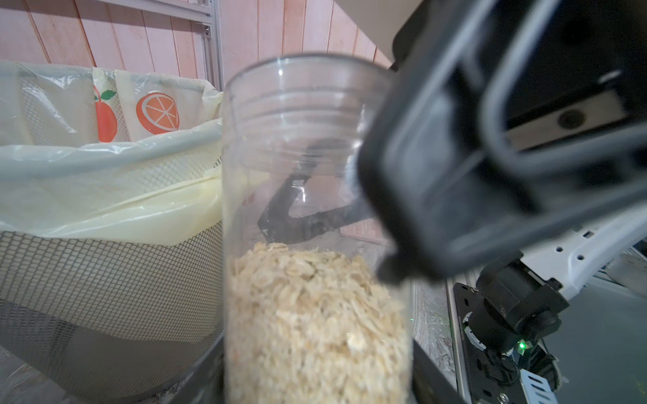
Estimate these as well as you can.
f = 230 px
is point (146, 216) further away than 7.7 cm from cam
Yes.
is point (125, 133) further away than 20 cm from cam
Yes.
is point (119, 242) further away than 7.2 cm from cam
Yes.
is point (201, 116) further away than 70 cm from cam
No.
is point (572, 327) further away than 80 cm from cam
No.
